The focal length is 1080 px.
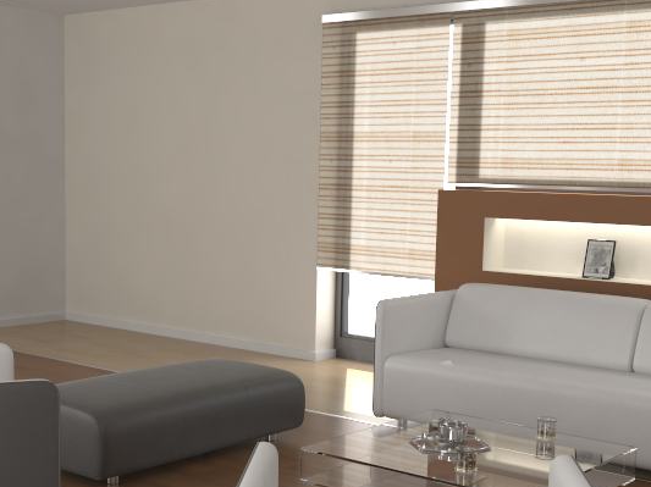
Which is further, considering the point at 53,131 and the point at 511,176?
the point at 53,131

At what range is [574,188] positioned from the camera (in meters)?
6.18

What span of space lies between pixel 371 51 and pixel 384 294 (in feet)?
5.27

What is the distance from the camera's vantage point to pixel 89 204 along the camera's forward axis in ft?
28.9

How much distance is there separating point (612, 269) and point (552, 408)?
1.54 metres

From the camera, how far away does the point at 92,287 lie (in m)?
8.85

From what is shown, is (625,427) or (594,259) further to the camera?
(594,259)

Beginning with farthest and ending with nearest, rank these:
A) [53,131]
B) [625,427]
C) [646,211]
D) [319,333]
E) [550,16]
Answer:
[53,131] > [319,333] > [550,16] > [646,211] > [625,427]

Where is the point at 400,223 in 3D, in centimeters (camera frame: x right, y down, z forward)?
(47, -12, 692)

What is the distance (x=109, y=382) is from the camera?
4.77m

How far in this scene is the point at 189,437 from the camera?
181 inches

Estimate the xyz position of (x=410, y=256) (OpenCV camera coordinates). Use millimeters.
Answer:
(538, 87, 6876)

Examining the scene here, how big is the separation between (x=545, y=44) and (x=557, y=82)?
0.23 m

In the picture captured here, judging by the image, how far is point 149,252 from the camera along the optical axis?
840 centimetres

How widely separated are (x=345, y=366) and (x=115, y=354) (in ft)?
5.28

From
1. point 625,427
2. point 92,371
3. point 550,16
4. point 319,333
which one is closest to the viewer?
point 625,427

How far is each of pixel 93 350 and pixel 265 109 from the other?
2.09 m

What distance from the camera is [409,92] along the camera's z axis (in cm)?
684

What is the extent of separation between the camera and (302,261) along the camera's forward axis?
24.5 ft

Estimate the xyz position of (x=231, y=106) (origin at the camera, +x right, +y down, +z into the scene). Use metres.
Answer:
(-0.68, -0.98, 7.80)

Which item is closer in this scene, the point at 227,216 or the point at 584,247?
the point at 584,247

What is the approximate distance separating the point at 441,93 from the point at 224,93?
1.84m

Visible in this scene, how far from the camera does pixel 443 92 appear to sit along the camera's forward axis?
669 cm
